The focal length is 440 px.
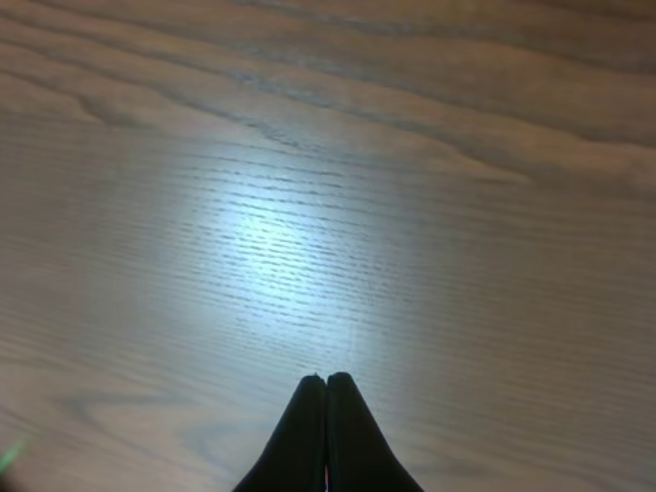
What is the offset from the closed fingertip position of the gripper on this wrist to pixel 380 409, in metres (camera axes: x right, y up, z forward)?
(0.033, -0.062, 0.167)

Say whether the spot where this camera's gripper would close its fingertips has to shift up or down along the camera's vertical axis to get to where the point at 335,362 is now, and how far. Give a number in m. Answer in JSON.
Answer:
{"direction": "down", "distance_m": 0.032}

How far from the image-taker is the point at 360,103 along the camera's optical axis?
18.4 centimetres

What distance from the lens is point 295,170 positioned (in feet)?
0.67

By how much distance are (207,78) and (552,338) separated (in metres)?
0.20

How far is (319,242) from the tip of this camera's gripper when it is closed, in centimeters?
12.9

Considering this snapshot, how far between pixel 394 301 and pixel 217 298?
9.8 cm

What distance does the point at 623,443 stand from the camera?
237 mm

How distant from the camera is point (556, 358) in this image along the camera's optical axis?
0.727 ft

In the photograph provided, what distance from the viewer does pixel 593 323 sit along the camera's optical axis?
0.686 feet

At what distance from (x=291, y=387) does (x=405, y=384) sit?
0.225 feet

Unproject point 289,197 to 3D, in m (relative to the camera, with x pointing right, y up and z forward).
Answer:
(-0.019, 0.023, 0.210)

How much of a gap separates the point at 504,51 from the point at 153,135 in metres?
0.16

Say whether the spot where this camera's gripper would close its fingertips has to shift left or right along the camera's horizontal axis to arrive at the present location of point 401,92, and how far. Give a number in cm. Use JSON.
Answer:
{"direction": "right", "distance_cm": 3.1}

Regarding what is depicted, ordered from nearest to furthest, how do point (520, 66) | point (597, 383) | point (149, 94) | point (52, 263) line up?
1. point (520, 66)
2. point (149, 94)
3. point (597, 383)
4. point (52, 263)

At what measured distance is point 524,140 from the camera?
0.18 m

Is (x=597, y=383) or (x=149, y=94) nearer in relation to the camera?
(x=149, y=94)

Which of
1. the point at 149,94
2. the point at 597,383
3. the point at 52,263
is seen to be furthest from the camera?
the point at 52,263

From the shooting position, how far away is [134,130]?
0.690 feet

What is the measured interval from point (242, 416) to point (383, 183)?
7.31 inches

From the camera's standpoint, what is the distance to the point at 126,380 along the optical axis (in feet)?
0.98

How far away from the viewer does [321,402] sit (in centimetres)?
7.9

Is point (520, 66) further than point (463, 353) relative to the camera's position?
No

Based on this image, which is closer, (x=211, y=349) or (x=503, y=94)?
(x=503, y=94)

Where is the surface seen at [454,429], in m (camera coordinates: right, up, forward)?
(0.073, -0.106, 0.257)

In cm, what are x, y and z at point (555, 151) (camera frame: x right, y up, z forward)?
(9.1, 3.8, 17.7)

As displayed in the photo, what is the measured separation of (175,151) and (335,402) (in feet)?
0.55
